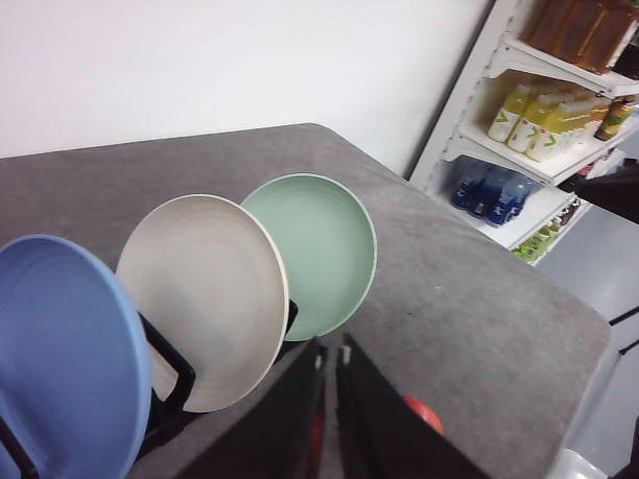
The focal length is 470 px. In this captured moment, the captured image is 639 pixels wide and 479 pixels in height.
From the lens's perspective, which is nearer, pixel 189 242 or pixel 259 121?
pixel 189 242

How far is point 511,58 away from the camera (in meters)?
1.486

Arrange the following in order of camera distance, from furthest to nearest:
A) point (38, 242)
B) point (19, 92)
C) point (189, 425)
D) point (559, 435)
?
point (19, 92) > point (559, 435) > point (189, 425) > point (38, 242)

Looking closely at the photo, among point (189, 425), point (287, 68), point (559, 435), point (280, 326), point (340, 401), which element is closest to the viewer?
point (340, 401)

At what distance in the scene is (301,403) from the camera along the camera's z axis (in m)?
0.089

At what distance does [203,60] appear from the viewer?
2.802ft

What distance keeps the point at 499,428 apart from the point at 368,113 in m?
0.993

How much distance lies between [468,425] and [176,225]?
1.354 ft

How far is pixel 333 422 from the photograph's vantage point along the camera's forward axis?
51.7 cm

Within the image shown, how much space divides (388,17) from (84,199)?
859 mm

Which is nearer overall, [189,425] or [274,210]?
[189,425]

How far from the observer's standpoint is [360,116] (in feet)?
4.447

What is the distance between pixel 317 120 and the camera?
1216 mm

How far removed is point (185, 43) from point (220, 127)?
20.8cm

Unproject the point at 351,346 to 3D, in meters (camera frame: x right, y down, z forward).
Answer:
(0.008, 0.026, 0.116)

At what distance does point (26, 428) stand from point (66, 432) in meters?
0.044

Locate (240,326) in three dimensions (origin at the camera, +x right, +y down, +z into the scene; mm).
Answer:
(-76, 84, 462)

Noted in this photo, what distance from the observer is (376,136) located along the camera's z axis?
1.487 metres

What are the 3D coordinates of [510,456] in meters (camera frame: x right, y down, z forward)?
(0.224, 0.255, 0.556)

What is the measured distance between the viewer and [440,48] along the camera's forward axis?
1.445 m

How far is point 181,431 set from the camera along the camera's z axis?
45.7 cm

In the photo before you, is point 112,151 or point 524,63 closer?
point 112,151
